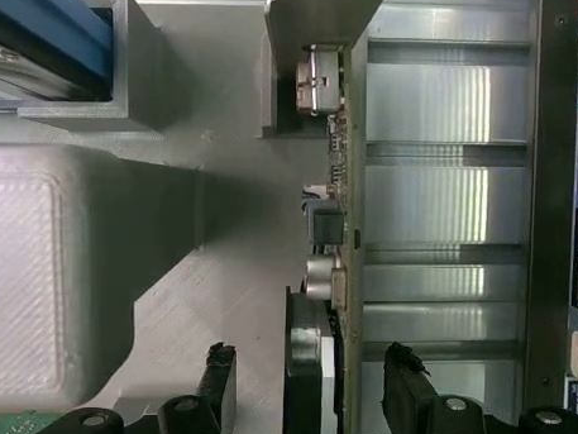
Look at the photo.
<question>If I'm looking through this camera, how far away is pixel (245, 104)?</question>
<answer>18.7 cm</answer>
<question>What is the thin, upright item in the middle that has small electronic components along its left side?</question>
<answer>A circuit board seen edge-on.</answer>
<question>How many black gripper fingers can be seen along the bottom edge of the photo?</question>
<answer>Two.</answer>
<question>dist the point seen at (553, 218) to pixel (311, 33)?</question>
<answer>13.2 cm</answer>
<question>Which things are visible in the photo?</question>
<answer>Gripper fingers, an upright circuit board, a ridged metal panel, a whitish rounded object and a blue object in a grey holder.</answer>
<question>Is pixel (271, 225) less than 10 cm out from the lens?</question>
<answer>no</answer>
